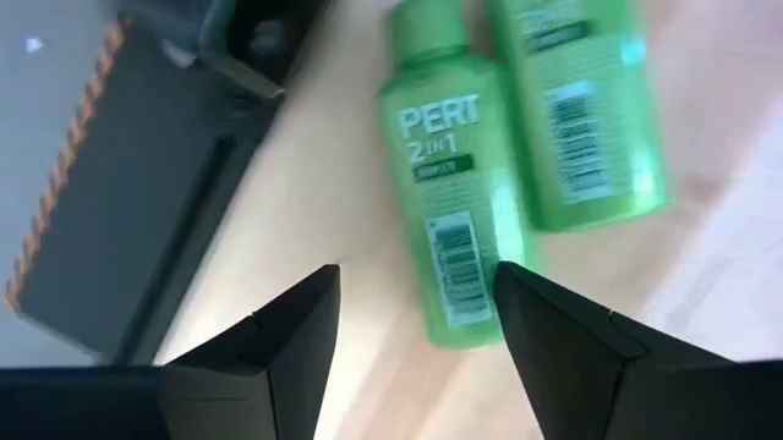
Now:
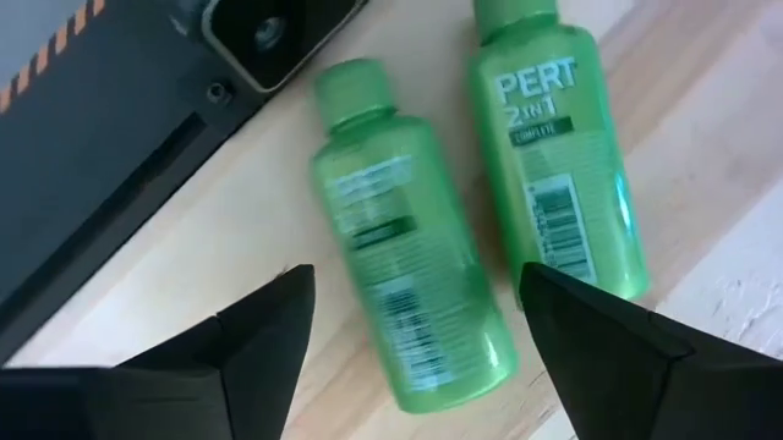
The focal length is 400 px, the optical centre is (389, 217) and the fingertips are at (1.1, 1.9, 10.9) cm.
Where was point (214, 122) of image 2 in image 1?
[248, 133]
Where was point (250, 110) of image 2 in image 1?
[268, 118]
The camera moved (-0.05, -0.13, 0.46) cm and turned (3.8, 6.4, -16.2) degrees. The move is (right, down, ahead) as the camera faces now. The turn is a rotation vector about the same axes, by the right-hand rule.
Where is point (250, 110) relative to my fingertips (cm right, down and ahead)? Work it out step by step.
Match in image 1: (268, 118)
Lens distortion: small
With the camera's turn undone = (268, 118) rotated by (-3.8, -6.4, 16.2) degrees = (250, 106)
Disparity in y = 106 - 110 = -4 px, too small to triangulate
Depth by eye ≈ 11.5 cm
Right of the camera = (x - centre x) × depth / focal length = (250 - 389) × 11.5 / 400 = -4.0 cm
Down from the camera = (y - centre y) × depth / focal length = (110 - 217) × 11.5 / 400 = -3.1 cm
Offset = (right, down, depth) - fingertips = (-4.0, -3.1, 11.5) - (1.1, 1.9, 10.9) = (-5.1, -5.0, 0.6) cm
Is that point where the fingertips would close? no
